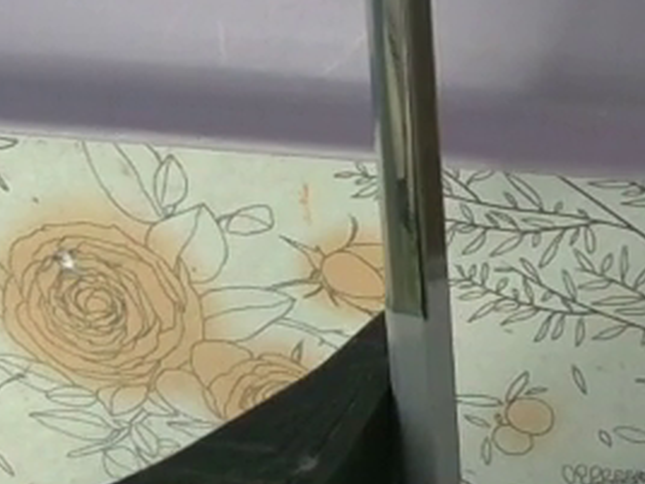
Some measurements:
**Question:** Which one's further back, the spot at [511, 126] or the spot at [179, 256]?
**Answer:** the spot at [179, 256]

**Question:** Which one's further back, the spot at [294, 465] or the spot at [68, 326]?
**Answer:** the spot at [68, 326]

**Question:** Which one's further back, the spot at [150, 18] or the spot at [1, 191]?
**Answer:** the spot at [1, 191]

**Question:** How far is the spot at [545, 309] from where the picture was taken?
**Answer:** 19.6 cm

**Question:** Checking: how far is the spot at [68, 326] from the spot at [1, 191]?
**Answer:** 3.1 cm

